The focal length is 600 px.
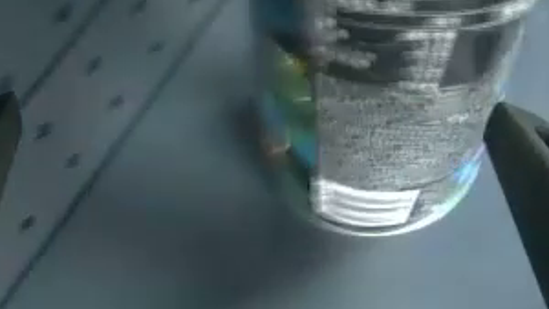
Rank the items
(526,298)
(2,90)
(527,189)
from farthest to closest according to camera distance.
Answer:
(526,298), (2,90), (527,189)

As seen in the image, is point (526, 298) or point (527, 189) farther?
point (526, 298)

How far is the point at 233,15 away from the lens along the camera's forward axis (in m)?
0.235

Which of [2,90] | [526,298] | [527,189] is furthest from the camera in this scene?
[526,298]

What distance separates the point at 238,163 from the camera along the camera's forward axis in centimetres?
20.8

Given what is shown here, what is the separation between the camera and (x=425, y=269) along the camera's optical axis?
0.626ft

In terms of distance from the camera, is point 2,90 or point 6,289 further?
point 6,289

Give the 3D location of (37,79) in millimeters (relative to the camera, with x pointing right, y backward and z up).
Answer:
(-66, -162, 21)

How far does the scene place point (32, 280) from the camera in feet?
0.639

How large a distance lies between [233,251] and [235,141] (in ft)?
0.129

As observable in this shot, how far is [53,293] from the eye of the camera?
0.193m

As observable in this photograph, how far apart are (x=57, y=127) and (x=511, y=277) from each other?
14.5 cm

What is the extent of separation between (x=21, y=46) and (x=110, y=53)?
0.038 meters

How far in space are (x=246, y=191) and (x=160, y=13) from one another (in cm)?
6.7

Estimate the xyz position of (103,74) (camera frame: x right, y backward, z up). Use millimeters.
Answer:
(-55, -188, 26)

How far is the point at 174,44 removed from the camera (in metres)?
0.217

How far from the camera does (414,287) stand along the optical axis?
189 mm

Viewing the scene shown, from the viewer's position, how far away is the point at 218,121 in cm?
21.5

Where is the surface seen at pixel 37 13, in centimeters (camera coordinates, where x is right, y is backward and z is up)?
(-6.2, -15.0, 3.7)

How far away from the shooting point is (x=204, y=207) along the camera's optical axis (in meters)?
0.202

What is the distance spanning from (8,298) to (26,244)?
0.020 meters
